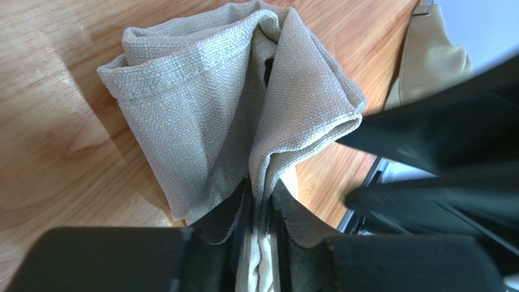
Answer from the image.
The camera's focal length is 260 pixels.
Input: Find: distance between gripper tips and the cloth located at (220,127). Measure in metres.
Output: 0.046 m from the fingertips.
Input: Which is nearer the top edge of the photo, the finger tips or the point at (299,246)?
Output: The finger tips are nearer the top of the photo than the point at (299,246).
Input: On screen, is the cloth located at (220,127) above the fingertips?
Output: Yes.
